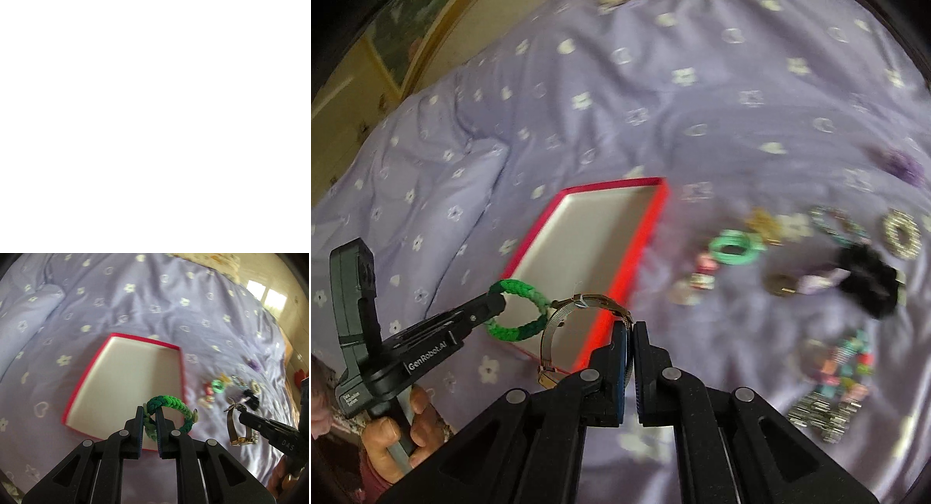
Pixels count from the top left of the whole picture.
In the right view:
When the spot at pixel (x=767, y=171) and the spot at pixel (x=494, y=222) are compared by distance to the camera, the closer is the spot at pixel (x=767, y=171).
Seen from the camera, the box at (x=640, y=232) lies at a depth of 28 centimeters.
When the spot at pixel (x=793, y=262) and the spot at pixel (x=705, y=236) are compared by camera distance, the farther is the spot at pixel (x=705, y=236).
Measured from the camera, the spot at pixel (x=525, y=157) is 60 centimeters away.
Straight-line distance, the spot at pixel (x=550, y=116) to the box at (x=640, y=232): 46 centimeters.
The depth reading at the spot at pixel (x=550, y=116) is 50 centimeters.
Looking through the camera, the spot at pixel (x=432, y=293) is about 47 centimeters away.
